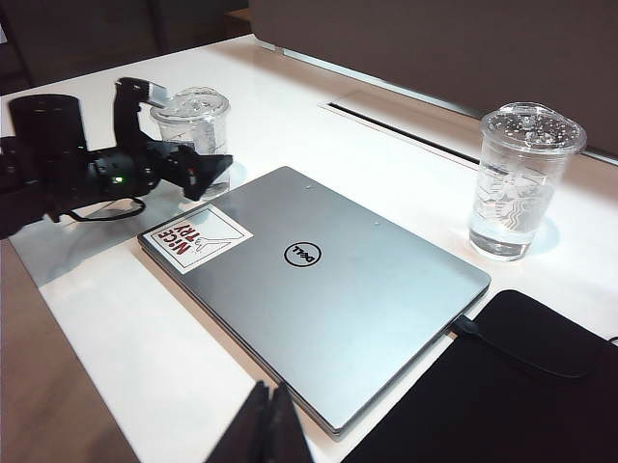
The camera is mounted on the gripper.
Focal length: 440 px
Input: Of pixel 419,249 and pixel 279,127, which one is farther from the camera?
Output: pixel 279,127
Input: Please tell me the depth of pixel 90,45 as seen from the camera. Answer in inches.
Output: approximately 97.8 inches
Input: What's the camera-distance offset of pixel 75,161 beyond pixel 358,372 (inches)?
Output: approximately 2.7 inches
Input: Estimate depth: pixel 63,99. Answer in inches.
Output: approximately 16.3 inches
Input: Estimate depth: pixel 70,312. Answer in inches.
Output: approximately 17.3 inches
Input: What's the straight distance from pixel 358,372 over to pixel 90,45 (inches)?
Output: approximately 108.0 inches
